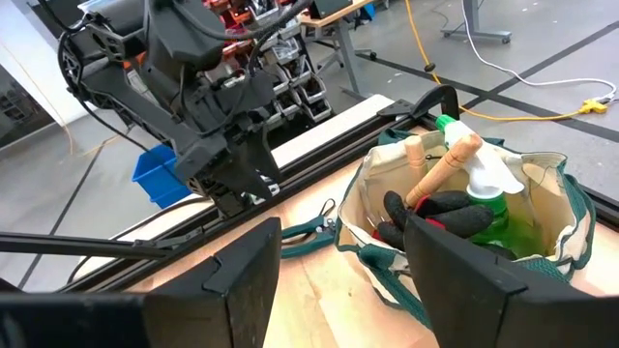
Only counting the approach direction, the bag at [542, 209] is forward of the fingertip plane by 0.126 m.
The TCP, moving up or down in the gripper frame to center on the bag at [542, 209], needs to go 0.056 m down.
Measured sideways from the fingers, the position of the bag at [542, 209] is 0.174 m right.
